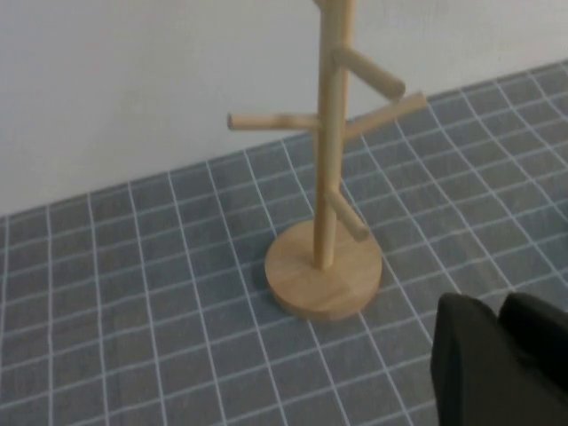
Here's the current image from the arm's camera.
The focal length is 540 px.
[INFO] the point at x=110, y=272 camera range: 23.9 inches.
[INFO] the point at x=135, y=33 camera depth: 22.1 inches.
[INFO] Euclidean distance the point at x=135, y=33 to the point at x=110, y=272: 10.2 inches.
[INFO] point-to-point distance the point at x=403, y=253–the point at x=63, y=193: 16.7 inches.
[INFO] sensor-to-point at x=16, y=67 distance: 21.7 inches.
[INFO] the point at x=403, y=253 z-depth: 22.6 inches.
